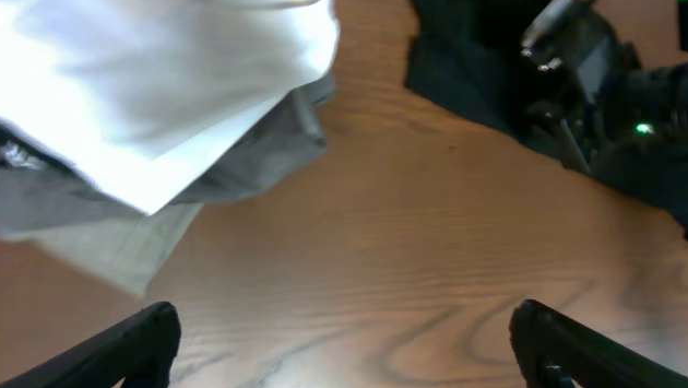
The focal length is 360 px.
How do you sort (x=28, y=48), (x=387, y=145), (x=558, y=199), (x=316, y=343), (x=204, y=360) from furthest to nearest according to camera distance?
(x=558, y=199) > (x=387, y=145) > (x=316, y=343) > (x=204, y=360) > (x=28, y=48)

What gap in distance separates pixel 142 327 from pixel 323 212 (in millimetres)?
248

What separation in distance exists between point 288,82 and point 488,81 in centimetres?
25.4

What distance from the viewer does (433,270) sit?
35.5cm

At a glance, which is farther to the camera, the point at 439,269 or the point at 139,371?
the point at 439,269

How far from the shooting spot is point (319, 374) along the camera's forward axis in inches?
12.37

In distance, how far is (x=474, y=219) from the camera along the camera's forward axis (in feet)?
1.225

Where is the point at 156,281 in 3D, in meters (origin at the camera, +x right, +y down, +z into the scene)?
(-0.148, 0.069, 0.281)

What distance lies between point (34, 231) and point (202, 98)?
0.143 meters

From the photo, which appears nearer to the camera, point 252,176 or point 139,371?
point 139,371

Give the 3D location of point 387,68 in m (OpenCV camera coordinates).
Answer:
(0.043, -0.126, 0.355)

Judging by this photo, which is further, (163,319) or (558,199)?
(558,199)

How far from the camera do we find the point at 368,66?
349 millimetres

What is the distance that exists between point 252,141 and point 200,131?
4.3 centimetres

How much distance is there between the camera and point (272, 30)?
20.8cm

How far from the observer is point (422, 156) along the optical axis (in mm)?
360

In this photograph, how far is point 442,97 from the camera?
14.51 inches

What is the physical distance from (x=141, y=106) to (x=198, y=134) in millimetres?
34

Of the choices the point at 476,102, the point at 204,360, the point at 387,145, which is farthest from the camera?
the point at 476,102

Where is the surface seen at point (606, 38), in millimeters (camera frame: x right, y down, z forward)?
(209, -123, 277)

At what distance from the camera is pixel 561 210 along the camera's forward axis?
41.1 cm

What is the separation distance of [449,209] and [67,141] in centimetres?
31.4

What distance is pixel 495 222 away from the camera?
0.381 meters
